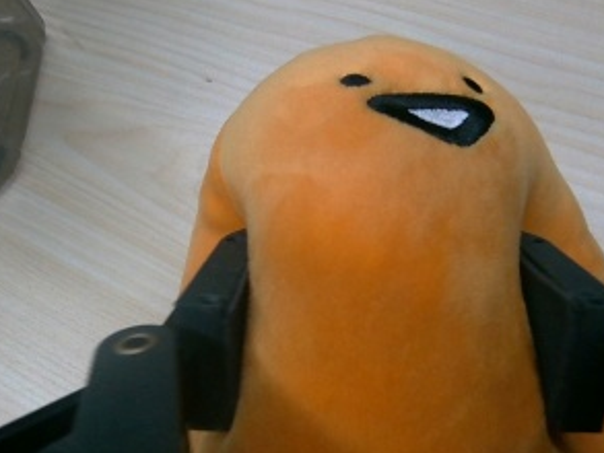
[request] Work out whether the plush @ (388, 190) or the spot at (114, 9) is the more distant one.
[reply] the spot at (114, 9)
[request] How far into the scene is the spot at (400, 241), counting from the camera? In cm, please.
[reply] 7 cm
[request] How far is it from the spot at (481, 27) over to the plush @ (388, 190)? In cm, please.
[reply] 19 cm
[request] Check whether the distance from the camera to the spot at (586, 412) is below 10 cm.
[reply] yep
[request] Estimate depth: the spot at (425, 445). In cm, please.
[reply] 7 cm
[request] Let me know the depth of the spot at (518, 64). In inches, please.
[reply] 8 in
